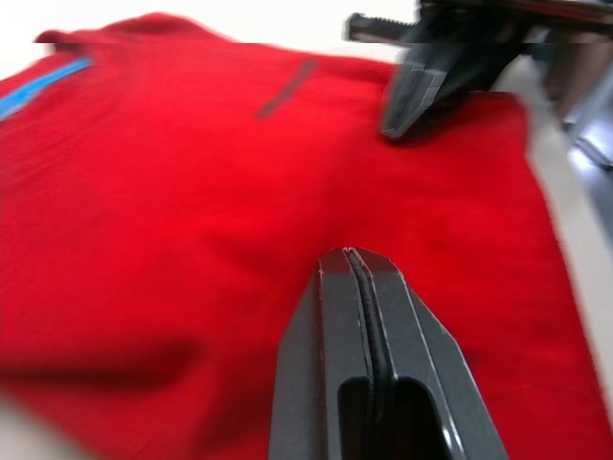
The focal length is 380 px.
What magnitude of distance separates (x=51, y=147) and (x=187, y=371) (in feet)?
0.379

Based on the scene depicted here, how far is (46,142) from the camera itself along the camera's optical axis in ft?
0.482

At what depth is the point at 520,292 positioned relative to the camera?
0.350 ft

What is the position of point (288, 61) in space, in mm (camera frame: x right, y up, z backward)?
(-9, 93, -206)

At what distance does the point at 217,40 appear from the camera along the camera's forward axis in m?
0.227

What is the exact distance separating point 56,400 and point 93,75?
0.161 m

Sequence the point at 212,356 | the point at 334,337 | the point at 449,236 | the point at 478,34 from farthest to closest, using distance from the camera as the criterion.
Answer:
the point at 478,34
the point at 449,236
the point at 212,356
the point at 334,337

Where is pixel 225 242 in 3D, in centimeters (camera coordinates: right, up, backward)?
(-2.2, -0.3, -10.2)

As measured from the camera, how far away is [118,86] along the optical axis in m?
0.178

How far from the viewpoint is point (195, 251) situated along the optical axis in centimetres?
9.9

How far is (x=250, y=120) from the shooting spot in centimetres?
16.1

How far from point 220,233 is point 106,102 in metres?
0.109

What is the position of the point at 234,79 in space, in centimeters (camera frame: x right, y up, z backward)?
(-3.6, 7.6, -18.9)

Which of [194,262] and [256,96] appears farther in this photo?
[256,96]

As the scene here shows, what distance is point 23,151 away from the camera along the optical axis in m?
0.142

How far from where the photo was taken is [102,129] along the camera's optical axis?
15.4 cm

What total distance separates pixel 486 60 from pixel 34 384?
194 millimetres

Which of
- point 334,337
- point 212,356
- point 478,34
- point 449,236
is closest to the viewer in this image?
point 334,337

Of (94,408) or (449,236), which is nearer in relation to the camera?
(94,408)

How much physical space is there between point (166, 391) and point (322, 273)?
0.042 metres

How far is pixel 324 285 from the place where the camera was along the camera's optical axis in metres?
0.070

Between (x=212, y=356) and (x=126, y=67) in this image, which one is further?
(x=126, y=67)

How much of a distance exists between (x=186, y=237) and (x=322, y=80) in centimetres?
12.4
